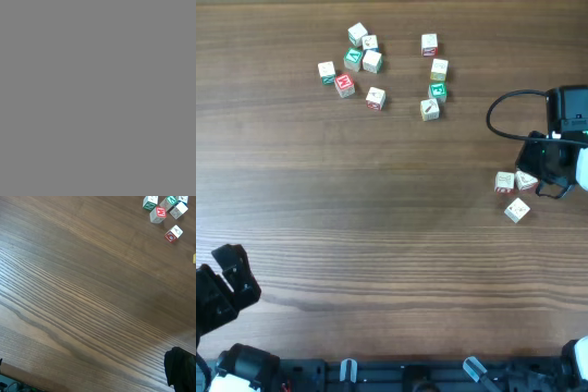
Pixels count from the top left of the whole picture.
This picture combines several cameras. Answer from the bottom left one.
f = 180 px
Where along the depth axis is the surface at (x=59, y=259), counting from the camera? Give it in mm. 420
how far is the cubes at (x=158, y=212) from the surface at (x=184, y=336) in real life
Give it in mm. 341
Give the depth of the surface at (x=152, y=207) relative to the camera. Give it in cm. 51.5
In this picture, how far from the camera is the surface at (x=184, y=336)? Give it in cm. 47.4
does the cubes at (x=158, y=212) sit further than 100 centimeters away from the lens no
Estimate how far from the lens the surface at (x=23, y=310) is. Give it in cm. 37.5
